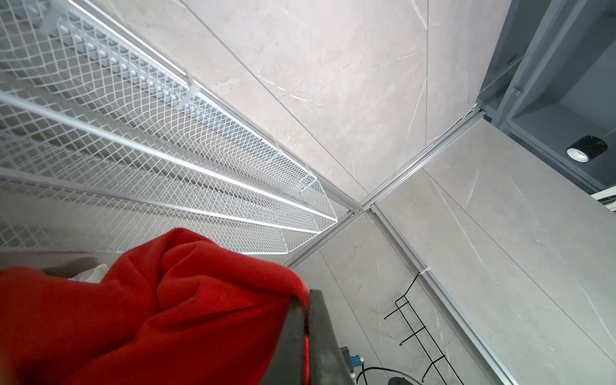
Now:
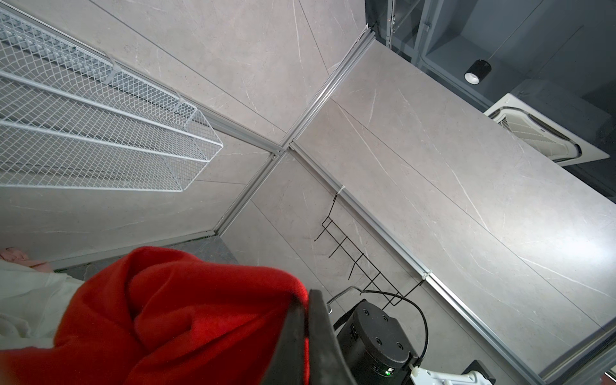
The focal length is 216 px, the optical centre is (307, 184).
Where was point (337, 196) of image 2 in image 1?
[418, 276]
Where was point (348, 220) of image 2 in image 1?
[428, 307]
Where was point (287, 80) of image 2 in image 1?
[389, 151]
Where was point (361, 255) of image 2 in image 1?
[441, 356]
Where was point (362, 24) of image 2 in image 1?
[471, 103]
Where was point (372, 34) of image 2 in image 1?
[482, 113]
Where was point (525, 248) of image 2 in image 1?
out of view
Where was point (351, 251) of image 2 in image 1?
[428, 345]
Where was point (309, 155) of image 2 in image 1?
[390, 222]
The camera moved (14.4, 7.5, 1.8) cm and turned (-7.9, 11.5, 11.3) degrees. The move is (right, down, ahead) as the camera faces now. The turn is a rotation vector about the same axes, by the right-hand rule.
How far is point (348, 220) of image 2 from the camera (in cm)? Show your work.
Same point in image 1: (428, 307)
Lens distortion: small, but non-square pixels can throw off triangulation
Depth ≈ 77.0 cm
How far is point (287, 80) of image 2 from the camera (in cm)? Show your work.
Same point in image 1: (389, 151)
Lens distortion: small, but non-square pixels can throw off triangulation
Depth ≈ 63.7 cm
